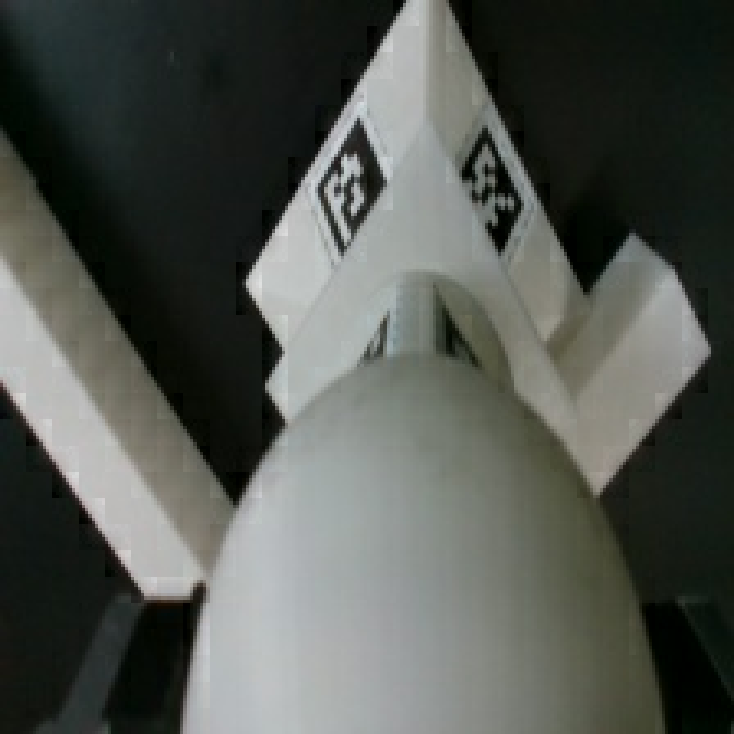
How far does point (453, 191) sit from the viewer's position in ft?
0.397

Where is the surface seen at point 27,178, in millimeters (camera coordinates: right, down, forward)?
(-120, -36, 181)

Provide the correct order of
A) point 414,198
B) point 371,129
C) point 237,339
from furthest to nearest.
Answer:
point 237,339 > point 371,129 > point 414,198

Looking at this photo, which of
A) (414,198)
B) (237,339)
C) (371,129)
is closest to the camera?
(414,198)

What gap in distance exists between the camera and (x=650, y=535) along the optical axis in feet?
0.674

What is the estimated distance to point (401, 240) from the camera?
0.407 ft

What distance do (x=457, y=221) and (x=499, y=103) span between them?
0.066m

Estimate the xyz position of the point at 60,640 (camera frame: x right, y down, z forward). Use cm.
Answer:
(-13.6, 6.9, 22.7)

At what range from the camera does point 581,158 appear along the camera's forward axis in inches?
7.04

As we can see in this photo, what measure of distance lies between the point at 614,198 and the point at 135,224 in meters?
0.171

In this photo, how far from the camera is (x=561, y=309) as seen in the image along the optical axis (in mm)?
175

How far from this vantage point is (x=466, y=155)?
0.534ft

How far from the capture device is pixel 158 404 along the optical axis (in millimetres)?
189

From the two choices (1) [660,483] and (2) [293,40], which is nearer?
(2) [293,40]

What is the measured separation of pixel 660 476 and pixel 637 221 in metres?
0.059

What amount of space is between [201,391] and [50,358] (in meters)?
0.051

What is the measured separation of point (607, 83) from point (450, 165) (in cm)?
8.5

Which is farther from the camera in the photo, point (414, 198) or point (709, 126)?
point (709, 126)

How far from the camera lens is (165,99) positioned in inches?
7.13

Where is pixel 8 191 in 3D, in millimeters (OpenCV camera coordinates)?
(-120, -31, 170)

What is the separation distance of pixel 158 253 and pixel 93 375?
0.115ft

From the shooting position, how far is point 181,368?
0.657ft
